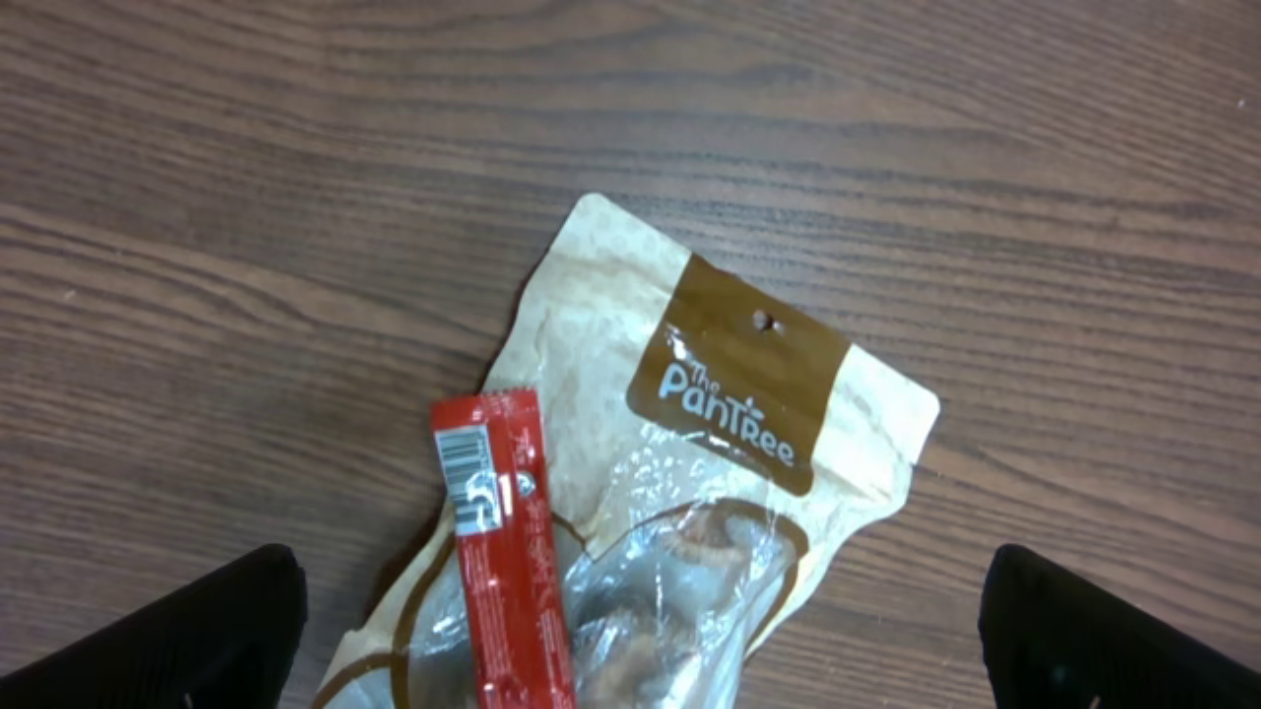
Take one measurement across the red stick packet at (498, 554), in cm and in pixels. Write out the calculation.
Physical size: about 2.8 cm
Edge pixels: (460, 560), (551, 547)
Apparent size = sqrt((551 - 460)^2 + (560 - 547)^2) = 92 px
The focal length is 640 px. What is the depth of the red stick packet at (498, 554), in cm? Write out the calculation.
Distance = focal length * physical size / apparent size = 640 * 2.8 / 92 = 19.5 cm
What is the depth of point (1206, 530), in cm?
26.4
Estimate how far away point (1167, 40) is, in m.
0.254
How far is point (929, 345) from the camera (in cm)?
24.4
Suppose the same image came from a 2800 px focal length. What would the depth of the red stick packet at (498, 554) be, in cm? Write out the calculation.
Distance = focal length * physical size / apparent size = 2800 * 2.8 / 92 = 85.2 cm
